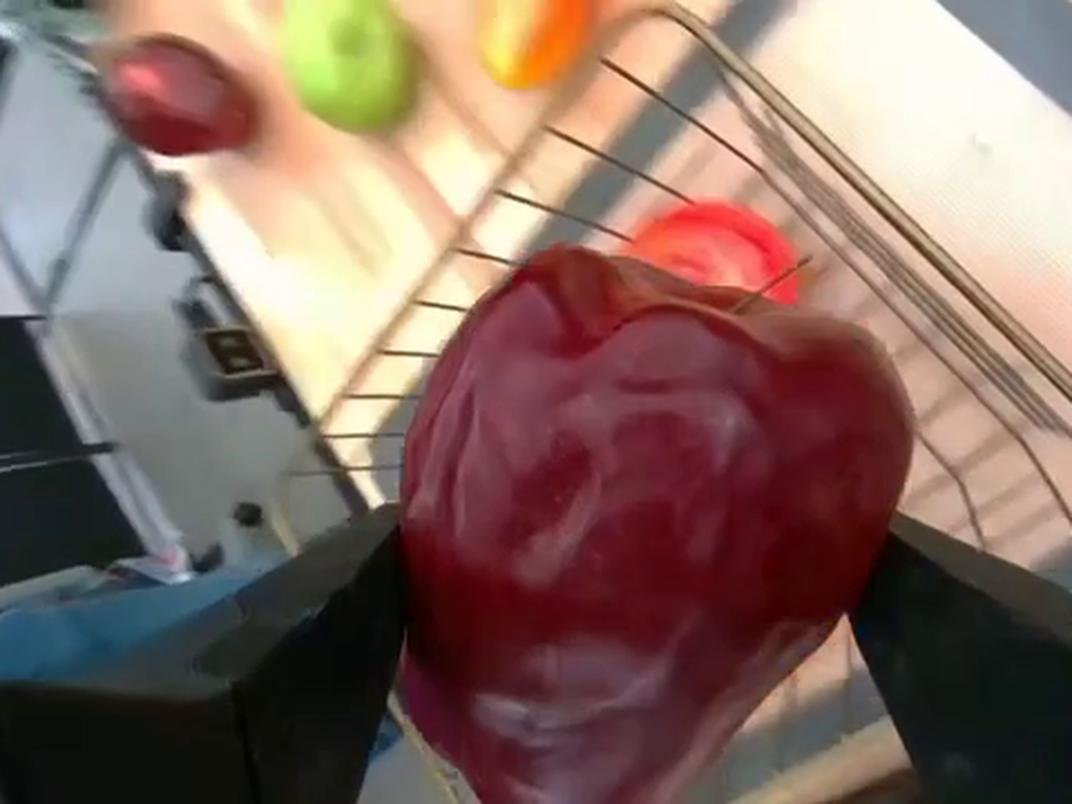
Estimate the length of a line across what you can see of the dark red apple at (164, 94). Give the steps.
Actual span ~ 8.6 cm
Edges: (107, 103), (244, 84)
Span in pixels = sqrt((244 - 107)**2 + (103 - 84)**2) = 138 px
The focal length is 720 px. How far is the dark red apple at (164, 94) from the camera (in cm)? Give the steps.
Depth = focal length * actual span / span in pixels = 720 * 8.6 / 138 = 44.9 cm
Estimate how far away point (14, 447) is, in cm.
206.6
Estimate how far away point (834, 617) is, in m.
0.089
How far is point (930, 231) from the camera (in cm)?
29.4
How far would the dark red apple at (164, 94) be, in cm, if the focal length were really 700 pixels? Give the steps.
Depth = focal length * actual span / span in pixels = 700 * 8.6 / 138 = 43.6 cm
